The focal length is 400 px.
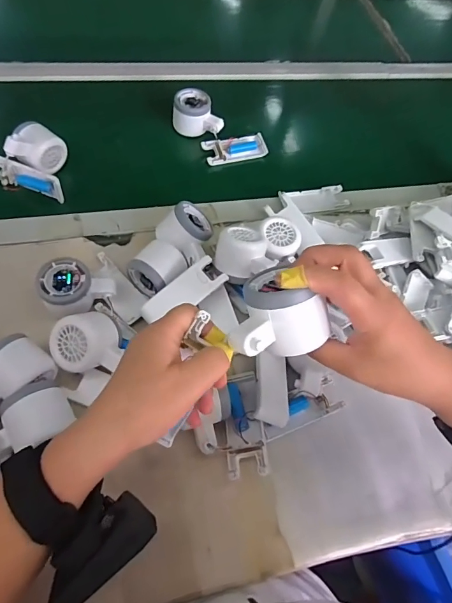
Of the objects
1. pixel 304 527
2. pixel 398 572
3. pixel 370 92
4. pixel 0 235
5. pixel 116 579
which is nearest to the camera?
pixel 116 579

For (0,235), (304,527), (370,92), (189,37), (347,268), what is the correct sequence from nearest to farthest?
(347,268) < (304,527) < (0,235) < (370,92) < (189,37)

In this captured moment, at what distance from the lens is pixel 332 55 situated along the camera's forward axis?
38.08 inches

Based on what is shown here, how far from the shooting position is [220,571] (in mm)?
387

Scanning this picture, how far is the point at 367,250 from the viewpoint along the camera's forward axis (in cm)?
52.8

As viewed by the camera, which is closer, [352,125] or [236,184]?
[236,184]

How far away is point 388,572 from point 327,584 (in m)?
0.170

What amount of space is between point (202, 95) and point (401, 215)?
35.5 centimetres

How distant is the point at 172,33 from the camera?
4.561ft

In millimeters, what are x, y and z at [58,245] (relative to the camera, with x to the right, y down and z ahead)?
(-215, -73, 506)

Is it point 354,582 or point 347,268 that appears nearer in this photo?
point 347,268

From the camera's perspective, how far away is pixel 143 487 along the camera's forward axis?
0.394 metres

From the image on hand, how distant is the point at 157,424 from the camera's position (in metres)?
0.262

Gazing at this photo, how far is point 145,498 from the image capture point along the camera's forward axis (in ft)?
1.285

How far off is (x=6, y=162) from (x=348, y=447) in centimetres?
54.7

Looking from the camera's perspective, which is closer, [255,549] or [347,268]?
[347,268]

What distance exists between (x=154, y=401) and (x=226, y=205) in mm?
391

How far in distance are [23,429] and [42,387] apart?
4.3 cm

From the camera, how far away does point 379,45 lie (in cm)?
87.7

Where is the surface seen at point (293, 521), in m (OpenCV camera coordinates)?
(0.065, 0.214, 0.410)

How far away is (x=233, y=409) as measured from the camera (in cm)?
42.8

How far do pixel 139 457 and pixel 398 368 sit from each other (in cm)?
25.4

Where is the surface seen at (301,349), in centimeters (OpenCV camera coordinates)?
(5.5, 3.5, 30.2)
